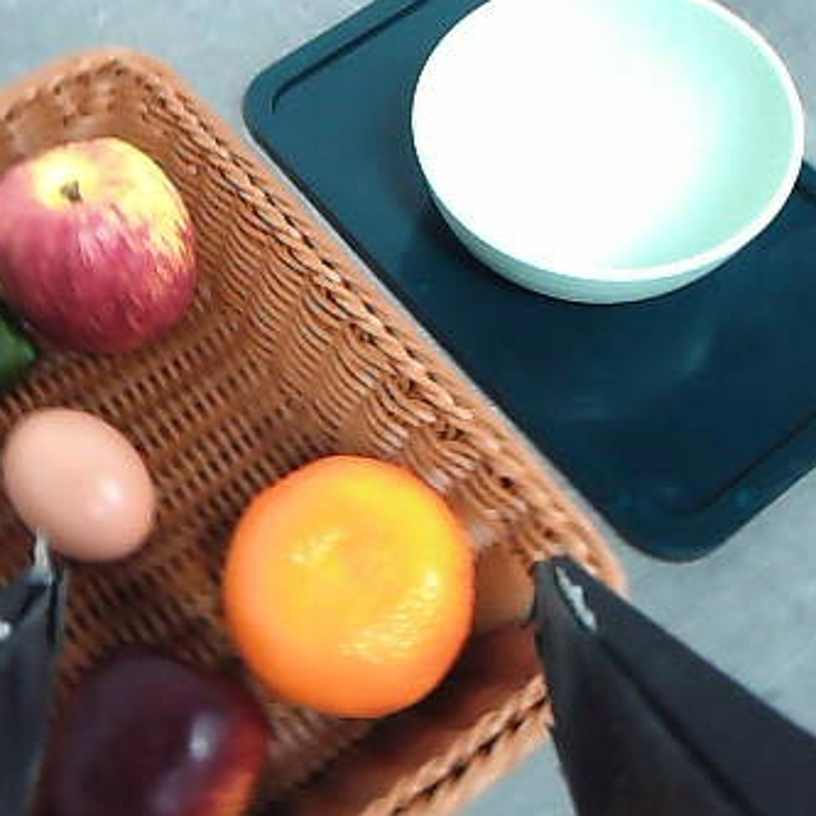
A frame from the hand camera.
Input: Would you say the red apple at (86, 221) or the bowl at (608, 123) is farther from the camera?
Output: the bowl
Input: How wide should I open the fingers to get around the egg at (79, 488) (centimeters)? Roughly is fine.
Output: ~4 centimeters
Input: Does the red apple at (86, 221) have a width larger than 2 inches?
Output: yes
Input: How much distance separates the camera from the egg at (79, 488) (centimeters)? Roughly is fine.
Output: ~36 centimeters
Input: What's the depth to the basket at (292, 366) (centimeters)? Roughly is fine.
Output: ~41 centimeters
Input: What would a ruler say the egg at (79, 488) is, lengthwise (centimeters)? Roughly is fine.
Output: ~6 centimeters
